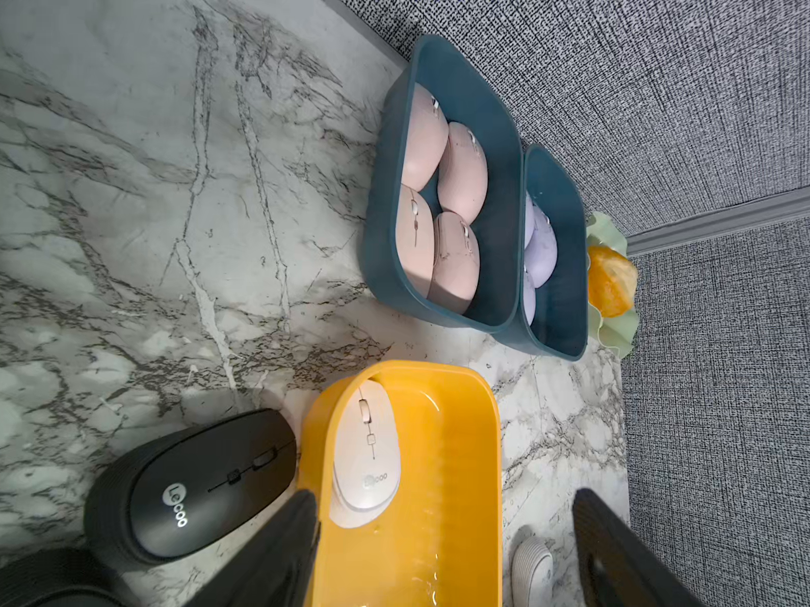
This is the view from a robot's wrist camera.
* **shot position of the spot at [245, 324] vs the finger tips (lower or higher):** higher
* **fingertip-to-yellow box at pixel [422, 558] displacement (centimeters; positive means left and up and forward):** +1, -23, +11
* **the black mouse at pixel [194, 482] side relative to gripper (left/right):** left
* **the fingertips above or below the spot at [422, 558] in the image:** above
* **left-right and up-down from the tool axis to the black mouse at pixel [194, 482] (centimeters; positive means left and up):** +12, -6
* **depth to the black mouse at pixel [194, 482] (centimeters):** 17
